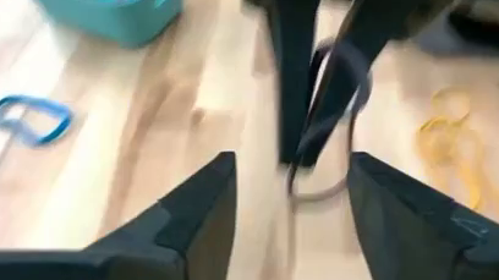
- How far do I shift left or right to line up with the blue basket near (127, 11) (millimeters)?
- 123 millimeters to the left.
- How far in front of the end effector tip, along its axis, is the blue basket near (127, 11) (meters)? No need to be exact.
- 0.25 meters.
